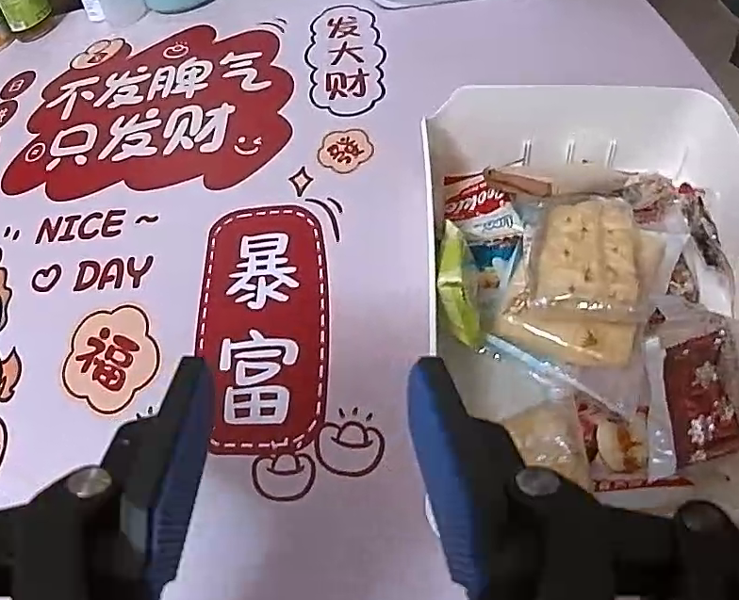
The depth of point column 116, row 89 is 58.6 cm.
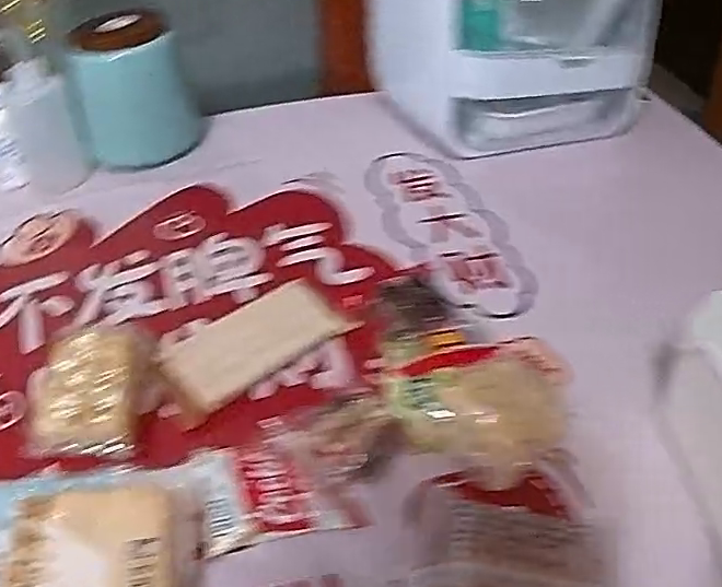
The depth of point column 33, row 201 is 57.3 cm.
